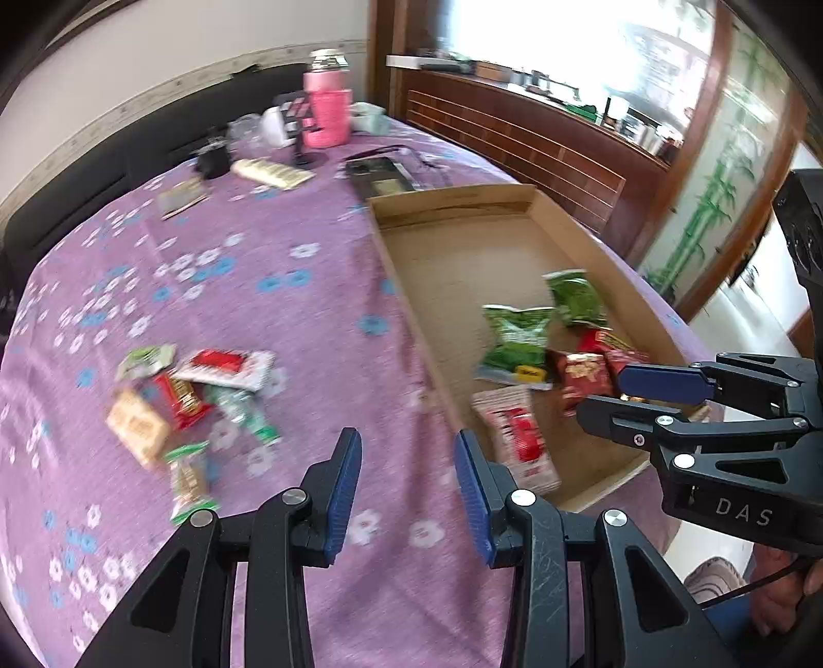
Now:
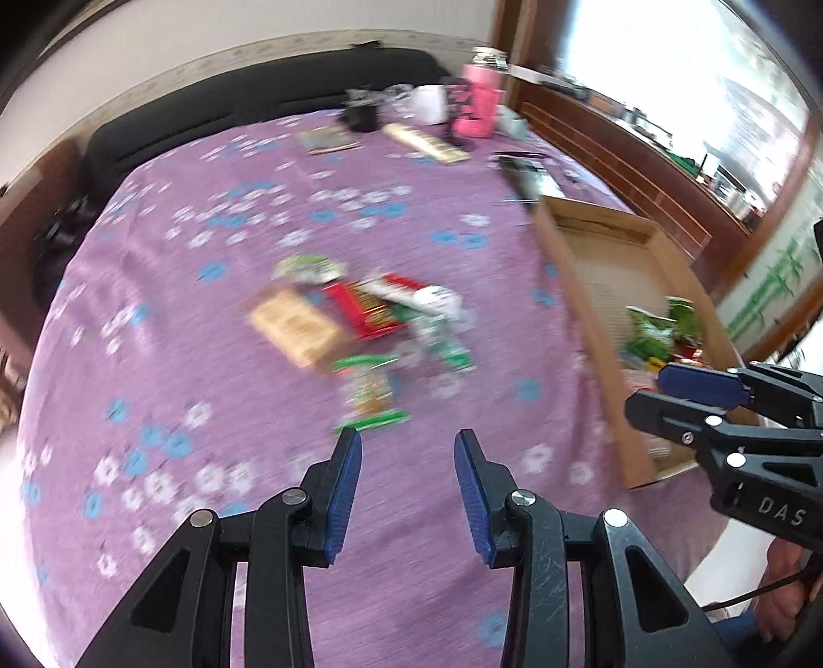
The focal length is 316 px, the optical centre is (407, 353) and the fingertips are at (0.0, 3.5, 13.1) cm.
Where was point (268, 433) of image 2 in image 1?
[135, 527]
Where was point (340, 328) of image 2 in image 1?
[164, 422]
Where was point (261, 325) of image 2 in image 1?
[115, 428]
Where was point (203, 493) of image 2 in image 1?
[111, 580]
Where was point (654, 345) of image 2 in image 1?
[517, 351]
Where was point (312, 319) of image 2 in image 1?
[145, 417]
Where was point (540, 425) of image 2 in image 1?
[367, 486]
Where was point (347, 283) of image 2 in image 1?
[170, 371]
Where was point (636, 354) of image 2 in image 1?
[496, 367]
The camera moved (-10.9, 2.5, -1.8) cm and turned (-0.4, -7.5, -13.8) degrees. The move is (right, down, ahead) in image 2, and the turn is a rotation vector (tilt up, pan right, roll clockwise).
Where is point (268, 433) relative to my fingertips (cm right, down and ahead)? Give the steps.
Same point in image 1: (135, 527)
Lens distortion: too large to triangulate
Depth ≈ 17.8 cm
Right of the camera ≈ -8.6 cm
Down from the camera ≈ 5.0 cm
From the fingertips = (right, down, depth) - fingertips = (-8.6, 5.0, 17.8) - (0.0, 3.5, 13.1) = (-8.6, 1.5, 4.7) cm
Between the fingers? no
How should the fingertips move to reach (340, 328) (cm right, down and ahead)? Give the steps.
Same point in image 1: (164, 422)
Lens distortion: too large to triangulate
Depth ≈ 21.1 cm
Right of the camera = (x - centre x) * depth / focal length = (340 - 407) * 21.1 / 316 = -4.5 cm
Down from the camera = (y - centre y) * depth / focal length = (328 - 353) * 21.1 / 316 = -1.7 cm
From the fingertips = (right, down, depth) - fingertips = (-4.5, -1.7, 21.1) - (0.0, 3.5, 13.1) = (-4.5, -5.2, 8.0) cm
Between the fingers? no
